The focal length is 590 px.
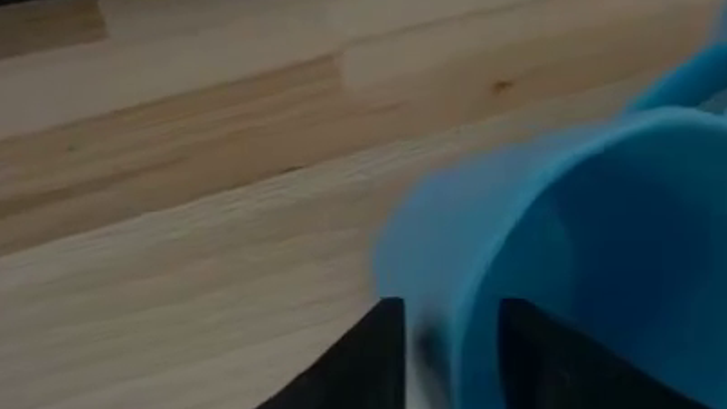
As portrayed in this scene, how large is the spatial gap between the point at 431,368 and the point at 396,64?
0.501 ft

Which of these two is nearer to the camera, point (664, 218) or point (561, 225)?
point (664, 218)

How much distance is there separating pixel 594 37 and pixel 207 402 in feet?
0.672

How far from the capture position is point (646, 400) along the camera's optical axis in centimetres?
6.3

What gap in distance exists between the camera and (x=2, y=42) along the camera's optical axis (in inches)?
7.99

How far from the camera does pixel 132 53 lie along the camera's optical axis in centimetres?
21.0

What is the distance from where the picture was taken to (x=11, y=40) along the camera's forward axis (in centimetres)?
20.3

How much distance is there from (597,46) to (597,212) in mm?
123

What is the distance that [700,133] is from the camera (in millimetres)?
103

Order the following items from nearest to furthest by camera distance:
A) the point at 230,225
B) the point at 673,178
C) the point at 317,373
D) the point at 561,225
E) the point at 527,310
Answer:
the point at 317,373, the point at 527,310, the point at 673,178, the point at 561,225, the point at 230,225

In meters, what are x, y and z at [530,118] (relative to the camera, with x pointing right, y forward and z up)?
(0.058, 0.198, 0.029)

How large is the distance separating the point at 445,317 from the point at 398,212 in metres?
0.092

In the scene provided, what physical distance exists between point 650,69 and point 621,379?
21.6 cm

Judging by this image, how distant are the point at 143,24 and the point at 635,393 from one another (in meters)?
0.199

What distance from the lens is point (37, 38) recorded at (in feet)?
0.671

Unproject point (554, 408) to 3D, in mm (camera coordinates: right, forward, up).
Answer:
(25, 74, -27)

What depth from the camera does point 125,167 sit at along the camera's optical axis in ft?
0.696

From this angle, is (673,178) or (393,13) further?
(393,13)

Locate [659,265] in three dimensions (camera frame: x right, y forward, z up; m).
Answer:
(0.073, 0.138, -0.015)

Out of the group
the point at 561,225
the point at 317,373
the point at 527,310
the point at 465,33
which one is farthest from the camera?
the point at 465,33

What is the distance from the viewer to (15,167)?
0.206 metres

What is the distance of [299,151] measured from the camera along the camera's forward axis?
0.223m

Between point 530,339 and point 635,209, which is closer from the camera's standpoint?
point 530,339
